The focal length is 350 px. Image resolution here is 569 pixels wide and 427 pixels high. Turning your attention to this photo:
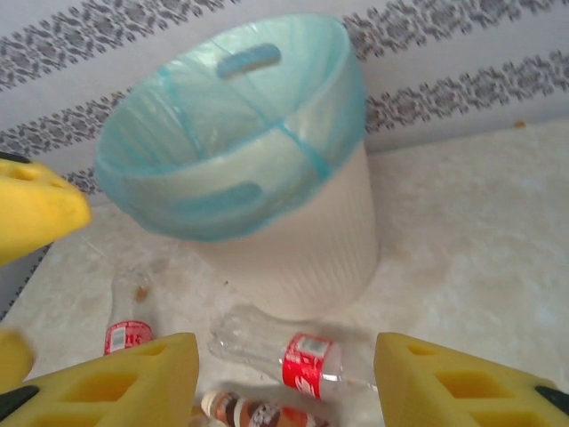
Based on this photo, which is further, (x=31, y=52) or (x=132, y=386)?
(x=31, y=52)

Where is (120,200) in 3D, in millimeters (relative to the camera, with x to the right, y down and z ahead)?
(-141, -14, 299)

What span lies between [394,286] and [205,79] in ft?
1.199

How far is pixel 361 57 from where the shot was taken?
52.9 centimetres

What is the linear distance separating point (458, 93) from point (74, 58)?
2.068ft

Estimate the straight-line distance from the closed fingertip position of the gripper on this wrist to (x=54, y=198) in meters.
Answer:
0.122

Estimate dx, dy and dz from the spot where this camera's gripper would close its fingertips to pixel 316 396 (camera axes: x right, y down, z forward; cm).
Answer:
(3.3, 15.7, 28.0)

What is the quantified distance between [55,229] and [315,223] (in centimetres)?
20.9

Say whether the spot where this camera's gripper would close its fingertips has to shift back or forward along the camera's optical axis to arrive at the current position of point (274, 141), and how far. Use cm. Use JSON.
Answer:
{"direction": "forward", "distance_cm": 15.3}

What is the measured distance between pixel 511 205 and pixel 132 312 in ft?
1.983

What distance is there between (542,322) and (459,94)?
1.177 feet

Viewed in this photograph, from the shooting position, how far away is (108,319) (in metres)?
0.597

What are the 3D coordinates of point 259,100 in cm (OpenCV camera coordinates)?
(-3.5, -16.0, 47.7)

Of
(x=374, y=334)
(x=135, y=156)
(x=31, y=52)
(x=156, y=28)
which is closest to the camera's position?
(x=135, y=156)

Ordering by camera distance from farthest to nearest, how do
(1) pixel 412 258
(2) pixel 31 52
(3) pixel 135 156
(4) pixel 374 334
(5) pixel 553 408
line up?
(2) pixel 31 52, (1) pixel 412 258, (4) pixel 374 334, (3) pixel 135 156, (5) pixel 553 408

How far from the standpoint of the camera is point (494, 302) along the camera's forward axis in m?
0.406

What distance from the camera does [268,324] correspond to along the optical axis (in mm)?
487

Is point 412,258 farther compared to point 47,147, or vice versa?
point 47,147

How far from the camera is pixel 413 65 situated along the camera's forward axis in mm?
529

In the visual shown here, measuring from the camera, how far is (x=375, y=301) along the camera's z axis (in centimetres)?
45.8

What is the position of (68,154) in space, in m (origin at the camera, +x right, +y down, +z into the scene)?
(-0.462, -0.134, 0.739)

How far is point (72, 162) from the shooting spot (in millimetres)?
753

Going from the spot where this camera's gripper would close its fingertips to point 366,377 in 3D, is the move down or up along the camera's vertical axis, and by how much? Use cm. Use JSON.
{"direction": "down", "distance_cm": 15.0}

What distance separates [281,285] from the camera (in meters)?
0.388

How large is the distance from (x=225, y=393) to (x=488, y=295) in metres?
0.335

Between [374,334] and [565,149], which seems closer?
[374,334]

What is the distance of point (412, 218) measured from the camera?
521mm
